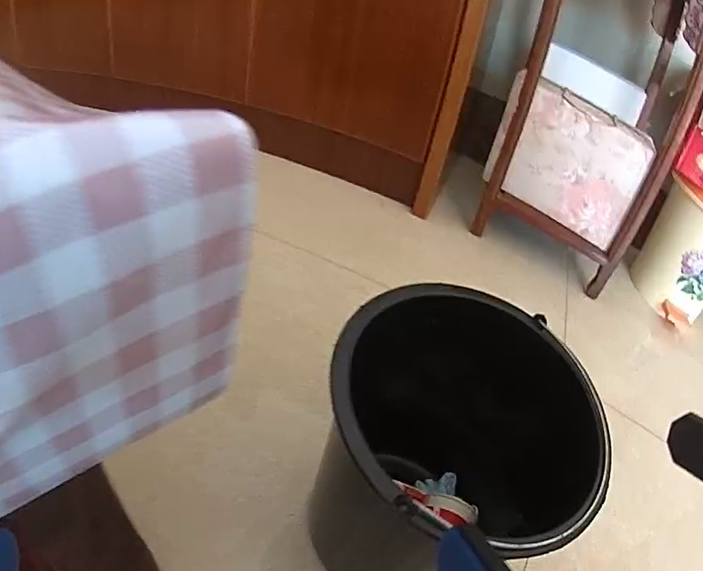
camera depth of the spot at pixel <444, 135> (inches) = 35.1
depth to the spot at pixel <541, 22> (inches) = 28.9
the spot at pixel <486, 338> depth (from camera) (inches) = 18.1
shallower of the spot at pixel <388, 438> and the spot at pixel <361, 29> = spot at pixel <388, 438>
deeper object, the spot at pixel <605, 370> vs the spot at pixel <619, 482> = spot at pixel <605, 370>
